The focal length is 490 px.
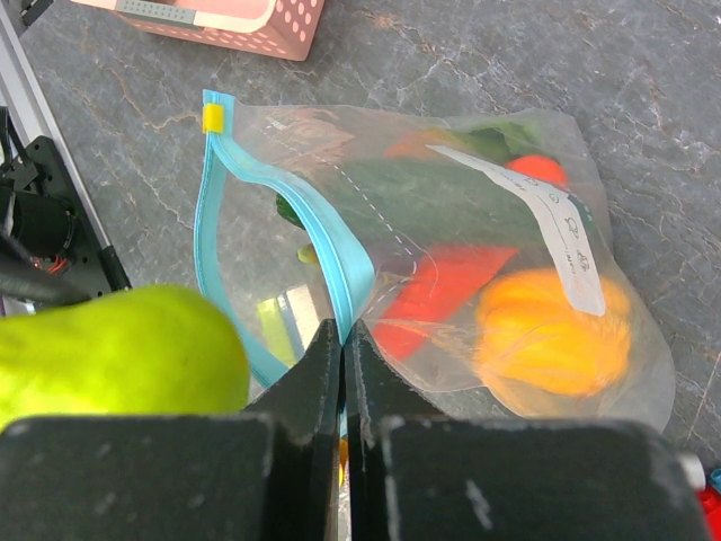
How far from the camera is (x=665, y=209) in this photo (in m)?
0.34

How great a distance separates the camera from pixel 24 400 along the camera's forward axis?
0.13 metres

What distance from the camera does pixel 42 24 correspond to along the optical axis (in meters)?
0.52

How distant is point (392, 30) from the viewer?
0.40 m

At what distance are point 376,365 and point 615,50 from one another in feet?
1.16

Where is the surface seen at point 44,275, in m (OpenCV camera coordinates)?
(-0.101, 0.002, 0.152)

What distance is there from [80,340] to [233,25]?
0.944 ft

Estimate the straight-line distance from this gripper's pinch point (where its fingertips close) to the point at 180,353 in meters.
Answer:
0.05

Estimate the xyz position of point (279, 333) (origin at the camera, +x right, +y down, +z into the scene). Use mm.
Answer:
(-64, 49, 384)

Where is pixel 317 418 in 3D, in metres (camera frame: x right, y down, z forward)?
(-0.007, 0.023, 0.076)

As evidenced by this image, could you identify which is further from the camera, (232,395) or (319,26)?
(319,26)

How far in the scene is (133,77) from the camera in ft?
1.57

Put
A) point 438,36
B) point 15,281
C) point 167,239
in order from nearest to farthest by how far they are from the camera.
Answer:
point 15,281
point 438,36
point 167,239

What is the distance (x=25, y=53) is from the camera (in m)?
0.53

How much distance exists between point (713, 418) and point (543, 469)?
37.6 centimetres

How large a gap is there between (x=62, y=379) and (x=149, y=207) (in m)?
0.37

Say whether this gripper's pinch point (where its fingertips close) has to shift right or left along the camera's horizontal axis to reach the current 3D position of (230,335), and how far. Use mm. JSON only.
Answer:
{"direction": "left", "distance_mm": 39}

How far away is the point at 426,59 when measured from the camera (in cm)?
39.1

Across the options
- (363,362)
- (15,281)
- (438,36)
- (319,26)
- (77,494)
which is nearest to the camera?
(77,494)

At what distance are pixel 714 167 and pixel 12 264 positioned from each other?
396mm

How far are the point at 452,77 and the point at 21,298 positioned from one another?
0.34 m

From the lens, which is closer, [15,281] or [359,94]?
[15,281]

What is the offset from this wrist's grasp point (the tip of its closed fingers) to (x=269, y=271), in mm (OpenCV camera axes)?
(-74, -17, 275)

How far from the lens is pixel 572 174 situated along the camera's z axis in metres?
0.35

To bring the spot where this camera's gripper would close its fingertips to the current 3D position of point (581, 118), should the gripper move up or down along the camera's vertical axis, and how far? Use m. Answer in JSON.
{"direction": "up", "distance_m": 0.127}

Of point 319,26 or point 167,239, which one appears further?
point 167,239

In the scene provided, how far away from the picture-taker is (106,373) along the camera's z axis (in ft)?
0.45
